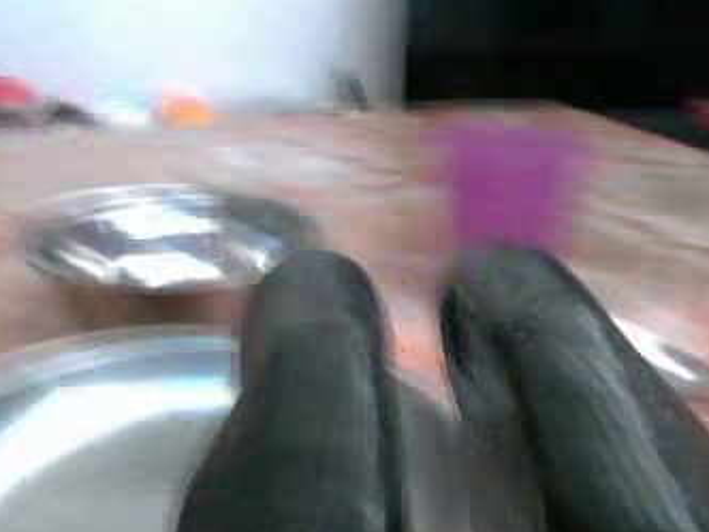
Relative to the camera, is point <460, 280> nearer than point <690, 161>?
yes

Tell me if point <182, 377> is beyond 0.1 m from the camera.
yes

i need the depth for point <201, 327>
Roughly 0.363 m.

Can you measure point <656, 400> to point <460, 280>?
Close to 0.028 m.

